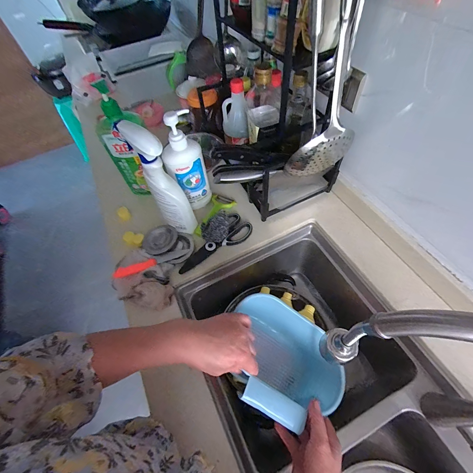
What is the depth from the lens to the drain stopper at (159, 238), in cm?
58.0
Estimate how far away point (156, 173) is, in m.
0.488
